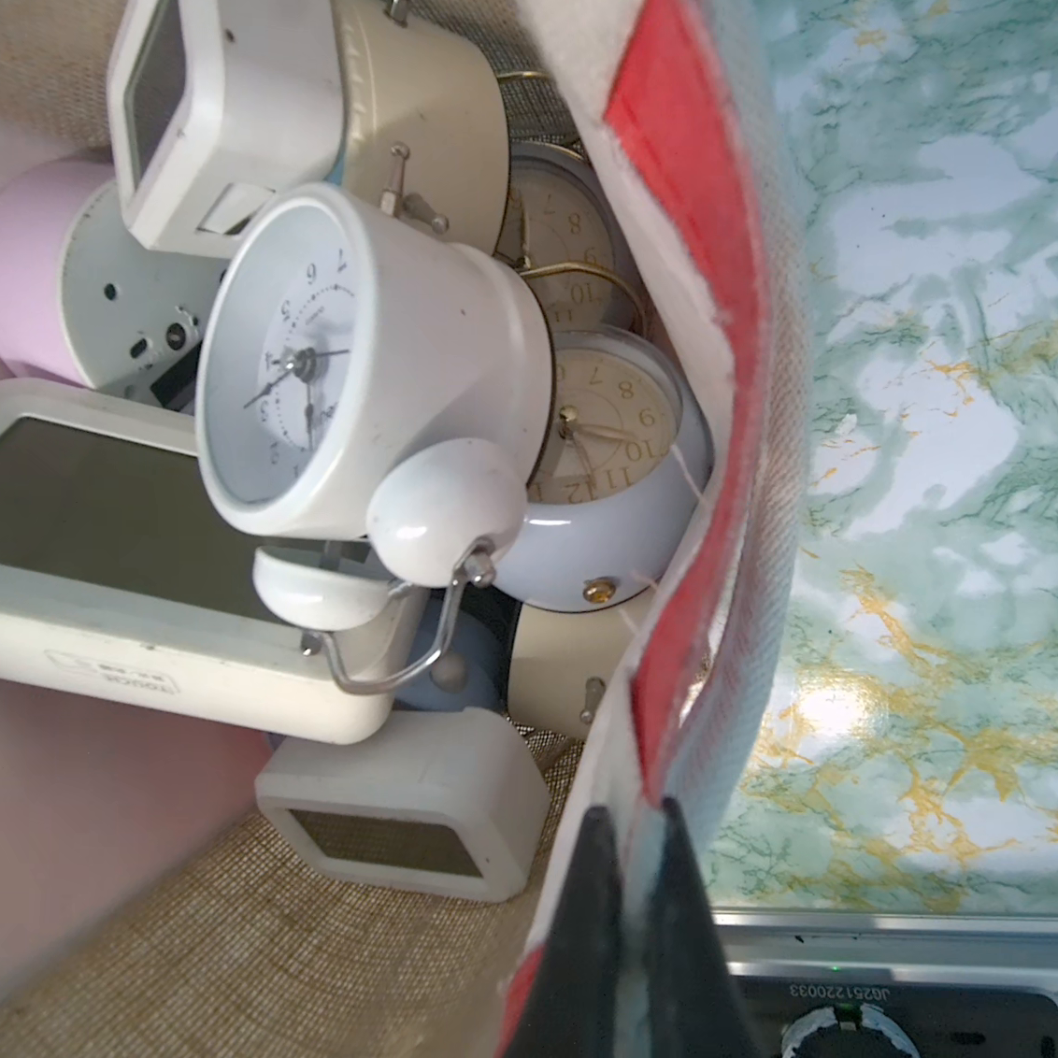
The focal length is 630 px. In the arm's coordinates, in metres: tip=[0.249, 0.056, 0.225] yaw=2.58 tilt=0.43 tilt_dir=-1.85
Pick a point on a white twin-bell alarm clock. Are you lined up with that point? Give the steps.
White twin-bell alarm clock: at (395, 417)
Spot straight below the gripper: (648, 572)
Offset right in the image: about -0.043 m
Offset up in the image: about 0.063 m
Image right, in the arm's axes = (cos(yaw), sin(yaw)) = (cos(2.58), sin(2.58)) = (-0.846, 0.533)
Image up, in the arm's axes = (-sin(yaw), cos(yaw)) = (-0.533, -0.846)
Move = offset right * image right + offset up * image up = -0.043 * (-0.846, 0.533) + 0.063 * (-0.533, -0.846) = (0.003, -0.076) m
New position = tip + move = (0.249, 0.056) + (0.003, -0.076) = (0.252, -0.020) m
Length of the move = sqrt(0.003^2 + (-0.076)^2) = 0.076 m
Lined up (within 0.02 m)? 0.076 >= 0.02, so no
